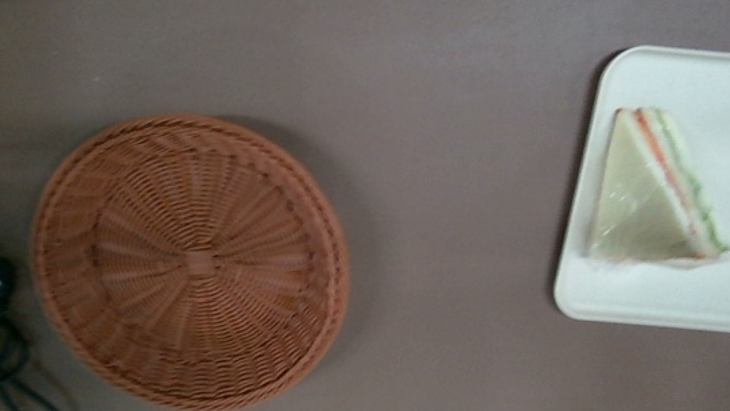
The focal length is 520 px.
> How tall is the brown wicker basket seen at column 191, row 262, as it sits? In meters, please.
0.057
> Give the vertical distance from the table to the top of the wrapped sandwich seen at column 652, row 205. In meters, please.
0.101
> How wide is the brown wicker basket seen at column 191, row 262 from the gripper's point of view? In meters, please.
0.287
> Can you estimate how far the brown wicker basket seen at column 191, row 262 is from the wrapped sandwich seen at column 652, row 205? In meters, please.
0.427
